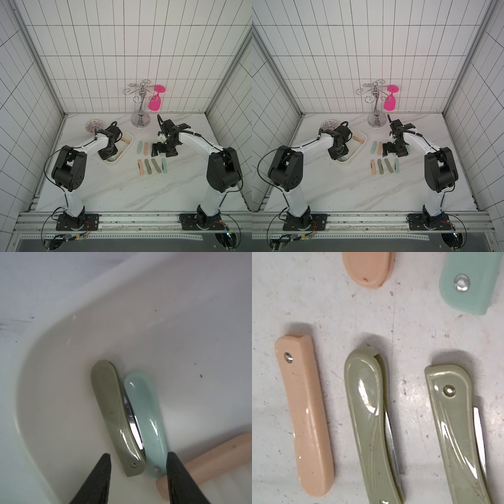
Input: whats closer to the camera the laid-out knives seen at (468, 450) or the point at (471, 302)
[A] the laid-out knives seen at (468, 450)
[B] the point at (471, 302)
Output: [B] the point at (471, 302)
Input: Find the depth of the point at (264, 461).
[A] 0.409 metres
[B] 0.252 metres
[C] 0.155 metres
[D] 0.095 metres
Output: [B] 0.252 metres
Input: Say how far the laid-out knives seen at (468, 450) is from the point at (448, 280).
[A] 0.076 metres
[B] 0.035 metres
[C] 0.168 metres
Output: [A] 0.076 metres
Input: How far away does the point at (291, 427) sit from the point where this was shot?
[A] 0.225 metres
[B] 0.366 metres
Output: [A] 0.225 metres
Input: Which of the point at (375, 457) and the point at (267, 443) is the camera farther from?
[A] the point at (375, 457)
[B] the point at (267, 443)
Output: [B] the point at (267, 443)
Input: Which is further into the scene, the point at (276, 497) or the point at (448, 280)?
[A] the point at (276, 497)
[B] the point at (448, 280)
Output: [A] the point at (276, 497)
